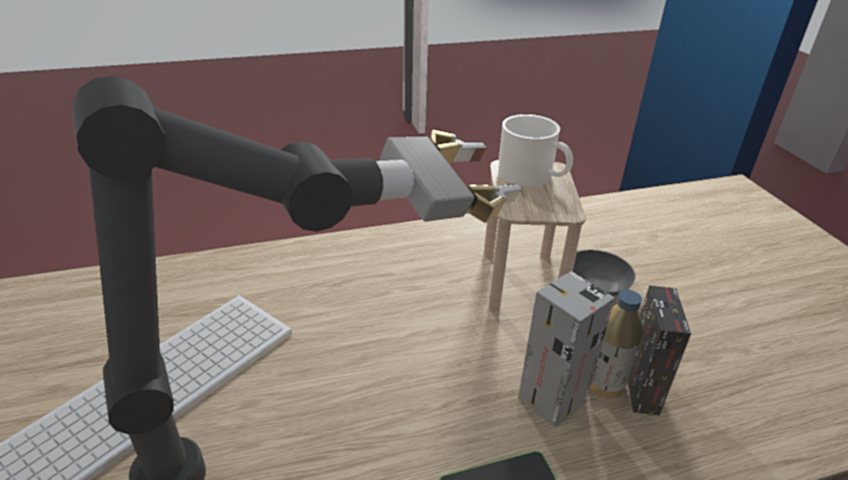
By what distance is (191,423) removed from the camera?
813mm

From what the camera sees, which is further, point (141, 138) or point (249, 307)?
point (249, 307)

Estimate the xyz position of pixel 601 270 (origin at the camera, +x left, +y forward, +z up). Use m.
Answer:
(-0.327, 1.102, -0.056)

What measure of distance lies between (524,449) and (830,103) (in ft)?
11.58

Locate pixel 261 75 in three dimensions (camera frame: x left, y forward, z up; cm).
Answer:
(123.1, 454.0, 124.6)

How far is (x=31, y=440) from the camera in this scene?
2.522 ft

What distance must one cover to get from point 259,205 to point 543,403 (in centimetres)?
246.1

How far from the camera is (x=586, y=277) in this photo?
109.0cm

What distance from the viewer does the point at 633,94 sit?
4.42 metres

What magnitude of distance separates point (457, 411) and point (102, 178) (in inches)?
21.63

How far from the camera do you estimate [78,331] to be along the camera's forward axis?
95.0 centimetres

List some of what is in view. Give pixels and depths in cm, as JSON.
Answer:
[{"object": "keyboard", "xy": [192, 376], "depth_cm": 85.9}]

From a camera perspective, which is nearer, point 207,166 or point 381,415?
point 207,166

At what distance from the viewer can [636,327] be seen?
79.9 cm

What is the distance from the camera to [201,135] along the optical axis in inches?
20.14

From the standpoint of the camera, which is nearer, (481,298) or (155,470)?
(155,470)

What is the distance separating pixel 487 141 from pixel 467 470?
310.4 cm

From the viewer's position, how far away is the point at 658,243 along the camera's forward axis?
1191 mm
